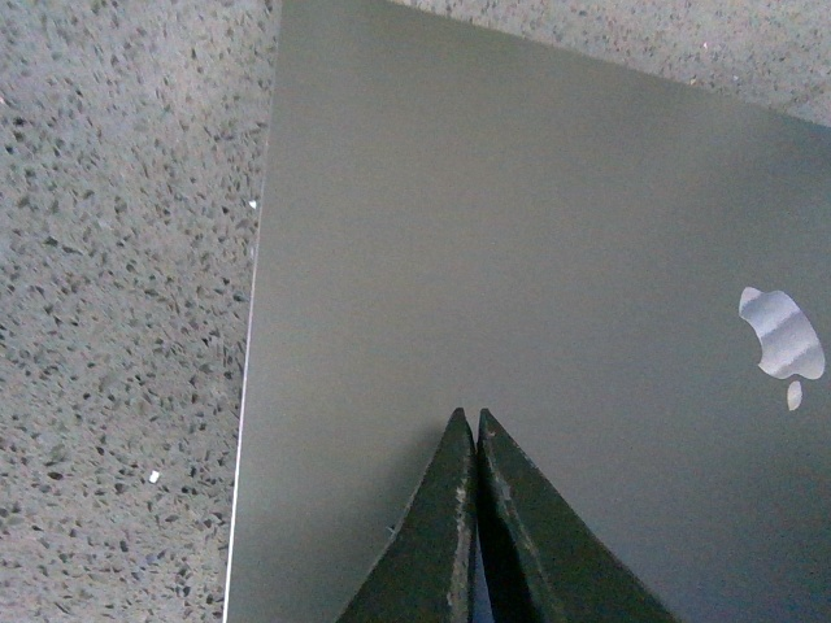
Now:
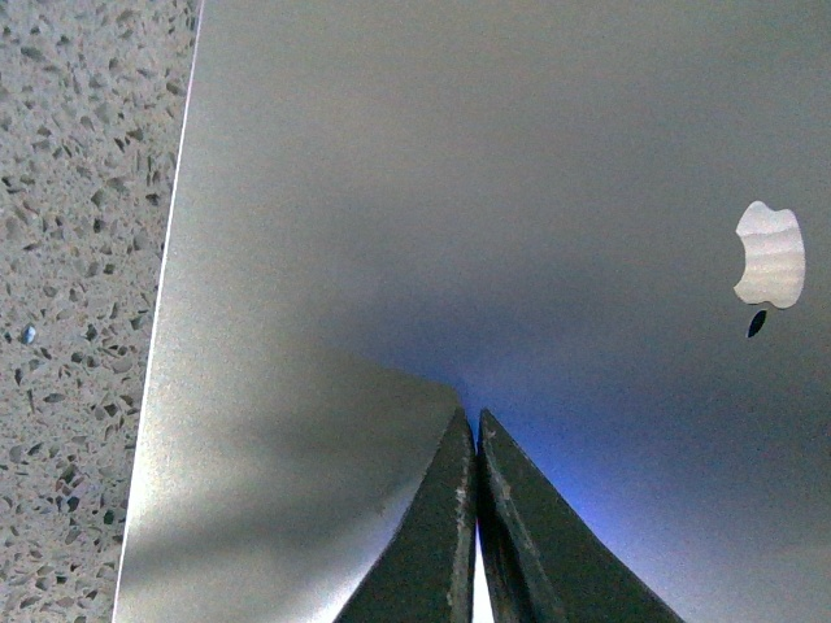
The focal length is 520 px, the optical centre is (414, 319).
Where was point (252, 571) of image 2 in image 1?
out of view
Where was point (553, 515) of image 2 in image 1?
on the gripper
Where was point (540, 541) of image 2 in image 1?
on the gripper
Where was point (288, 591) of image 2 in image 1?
out of view
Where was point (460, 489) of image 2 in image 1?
on the gripper
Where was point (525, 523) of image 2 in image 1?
on the gripper
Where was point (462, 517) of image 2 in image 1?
on the gripper
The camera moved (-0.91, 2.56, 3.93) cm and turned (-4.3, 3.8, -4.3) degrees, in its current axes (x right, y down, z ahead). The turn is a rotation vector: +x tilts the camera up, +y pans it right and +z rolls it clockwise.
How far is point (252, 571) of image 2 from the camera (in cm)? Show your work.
Match in image 1: out of view, so can't triangulate
Depth by eye: about 9.3 cm
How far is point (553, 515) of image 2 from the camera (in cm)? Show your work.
Match in image 1: it moves with the camera, so can't triangulate
Depth by eye: about 6.9 cm
